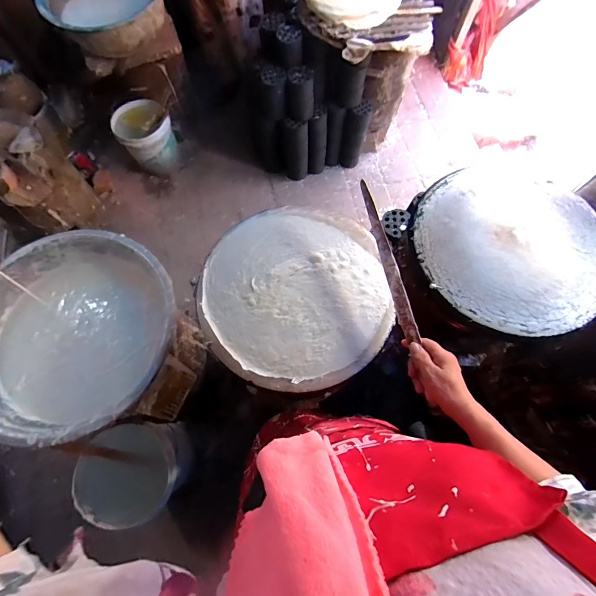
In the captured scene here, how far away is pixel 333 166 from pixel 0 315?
1.54m

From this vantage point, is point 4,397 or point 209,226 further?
point 209,226

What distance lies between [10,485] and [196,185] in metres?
1.52

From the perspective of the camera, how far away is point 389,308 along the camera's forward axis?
60.9cm

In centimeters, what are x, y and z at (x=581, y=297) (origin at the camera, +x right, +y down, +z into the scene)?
(53.1, 0.0, 61.2)

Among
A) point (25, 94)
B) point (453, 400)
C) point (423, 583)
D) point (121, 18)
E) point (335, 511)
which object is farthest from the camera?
point (25, 94)

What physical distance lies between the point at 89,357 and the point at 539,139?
102.13 inches

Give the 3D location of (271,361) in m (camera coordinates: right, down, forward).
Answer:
(-0.047, 0.112, 0.572)

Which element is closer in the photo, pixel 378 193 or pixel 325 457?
pixel 325 457

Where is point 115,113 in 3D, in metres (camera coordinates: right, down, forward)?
(-0.870, -0.876, 1.552)

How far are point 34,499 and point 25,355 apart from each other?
87.4cm

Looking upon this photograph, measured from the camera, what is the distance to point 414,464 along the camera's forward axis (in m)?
0.31

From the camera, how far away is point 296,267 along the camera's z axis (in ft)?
2.06

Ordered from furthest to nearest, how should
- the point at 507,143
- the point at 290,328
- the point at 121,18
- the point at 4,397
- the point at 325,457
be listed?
the point at 507,143 → the point at 121,18 → the point at 4,397 → the point at 290,328 → the point at 325,457

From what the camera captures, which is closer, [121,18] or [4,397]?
[4,397]

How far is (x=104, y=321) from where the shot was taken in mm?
852

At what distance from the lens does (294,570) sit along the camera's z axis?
7.60 inches

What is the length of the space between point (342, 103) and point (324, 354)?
1.26 meters

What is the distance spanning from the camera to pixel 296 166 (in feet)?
5.42

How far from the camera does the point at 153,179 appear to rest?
1.76 meters

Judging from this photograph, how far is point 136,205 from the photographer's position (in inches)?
67.50

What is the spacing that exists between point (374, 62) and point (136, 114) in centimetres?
110.7

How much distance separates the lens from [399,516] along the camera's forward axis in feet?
0.80
